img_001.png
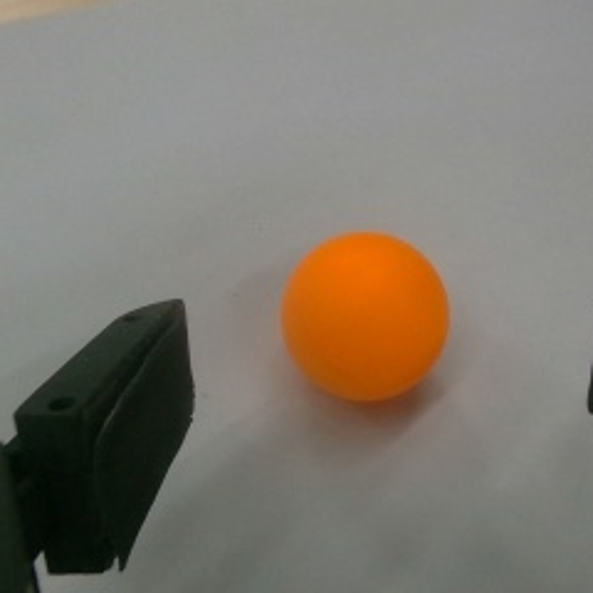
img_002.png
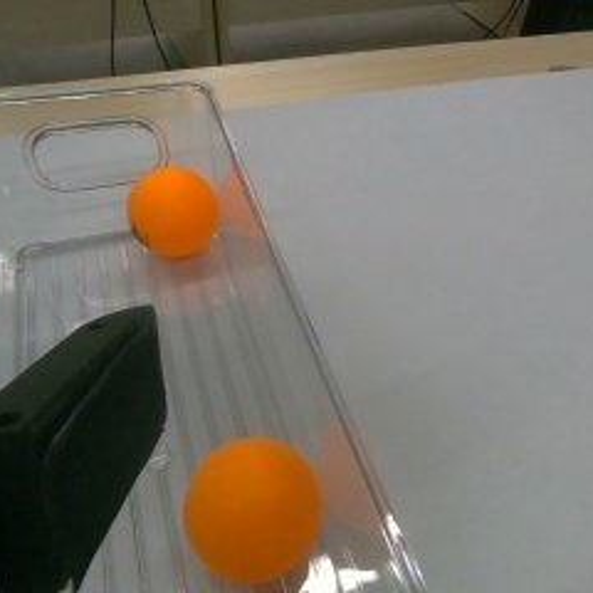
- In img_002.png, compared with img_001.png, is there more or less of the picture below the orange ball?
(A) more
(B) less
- B
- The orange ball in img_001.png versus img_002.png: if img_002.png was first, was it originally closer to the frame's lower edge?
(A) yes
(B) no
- A
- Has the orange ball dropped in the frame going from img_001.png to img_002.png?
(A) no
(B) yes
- B
